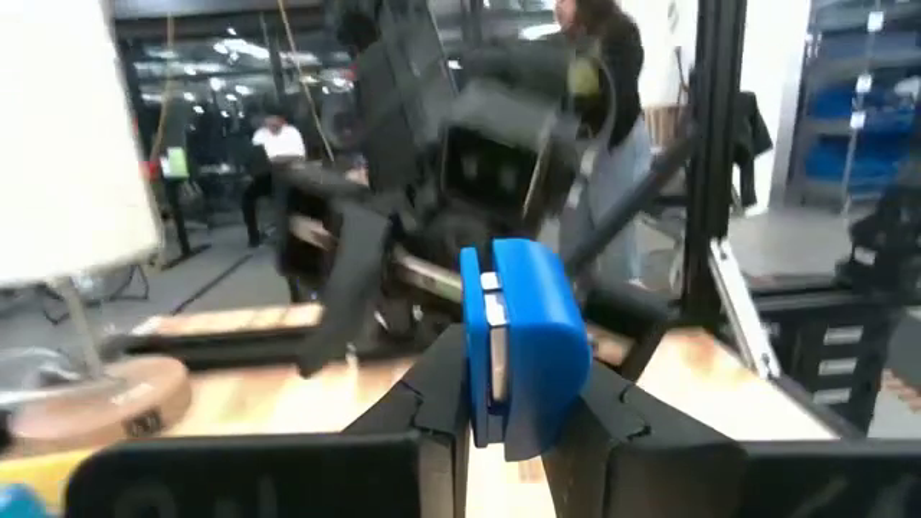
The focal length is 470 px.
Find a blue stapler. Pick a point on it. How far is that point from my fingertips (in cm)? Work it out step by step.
Where the fingertips would meet: pixel (506, 344), depth ≈ 11.0 cm
Blue stapler: pixel (528, 351), depth ≈ 6.9 cm
Forward = object depth − fingertip depth = 6.9 − 11.0 = -4.1 cm
Right of the fingertips ≈ -0.1 cm
Down from the fingertips ≈ -0.6 cm
Straight-line distance = √(forward² + right² + down²) = √((-4.1)² + (-0.1)² + (-0.6)²) = 4.1 cm
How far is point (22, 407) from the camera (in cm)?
41.8
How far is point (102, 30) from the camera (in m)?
0.367
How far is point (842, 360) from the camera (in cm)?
55.4
